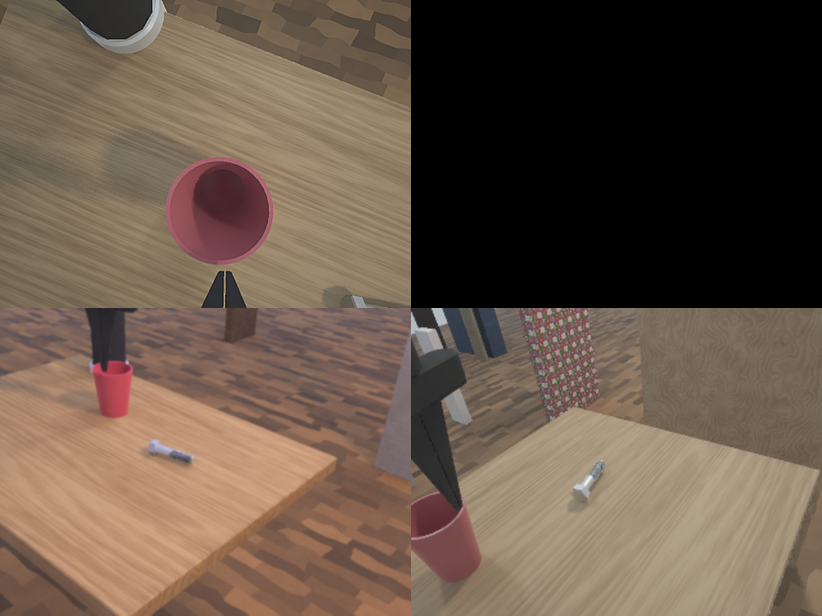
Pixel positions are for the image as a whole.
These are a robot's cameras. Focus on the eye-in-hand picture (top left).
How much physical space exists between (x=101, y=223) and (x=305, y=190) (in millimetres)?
234

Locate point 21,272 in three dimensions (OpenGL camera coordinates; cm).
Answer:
(-21.1, -13.7, -27.8)

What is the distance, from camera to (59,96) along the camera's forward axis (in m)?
0.27

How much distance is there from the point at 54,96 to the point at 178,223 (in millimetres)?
218

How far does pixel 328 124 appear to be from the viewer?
0.24 metres

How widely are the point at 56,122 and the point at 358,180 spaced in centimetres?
34.9

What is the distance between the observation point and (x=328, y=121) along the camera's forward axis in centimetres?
23.9

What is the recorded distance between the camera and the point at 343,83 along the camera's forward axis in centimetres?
23.7

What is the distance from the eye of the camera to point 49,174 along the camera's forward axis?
0.900ft

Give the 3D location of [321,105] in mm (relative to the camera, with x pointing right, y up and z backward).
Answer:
(130, 54, -240)

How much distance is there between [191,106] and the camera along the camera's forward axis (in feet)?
0.84

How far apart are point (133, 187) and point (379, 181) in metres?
0.28

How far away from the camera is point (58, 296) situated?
10.74 inches

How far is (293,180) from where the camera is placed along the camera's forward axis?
24.3 centimetres
